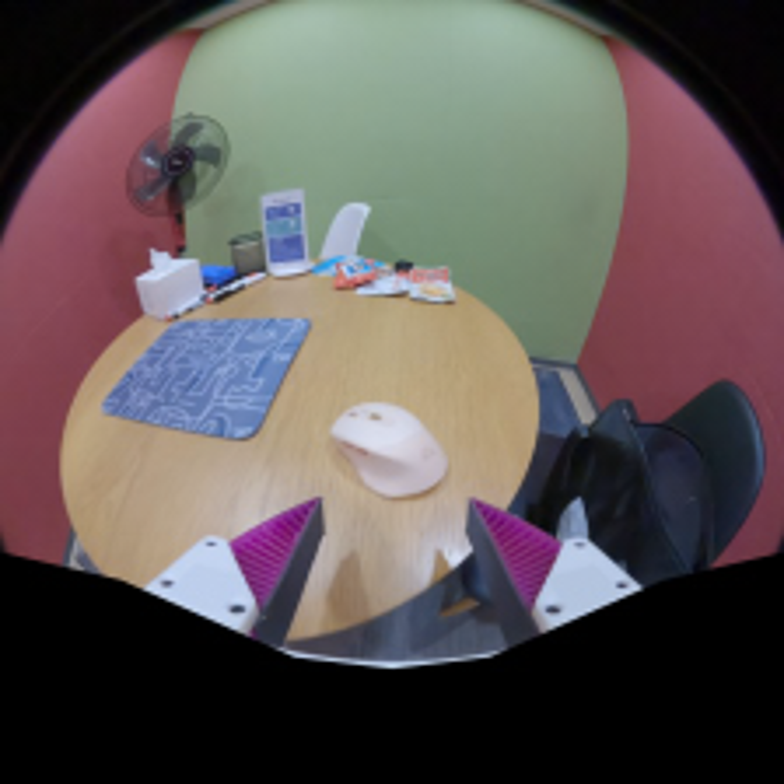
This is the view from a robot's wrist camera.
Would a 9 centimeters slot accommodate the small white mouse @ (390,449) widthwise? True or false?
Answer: true
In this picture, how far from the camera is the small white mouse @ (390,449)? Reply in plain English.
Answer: Seen from the camera, the small white mouse @ (390,449) lies at a depth of 24.0 centimeters.
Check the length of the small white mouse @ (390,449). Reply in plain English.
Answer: End to end, the small white mouse @ (390,449) spans about 10.0 centimeters.
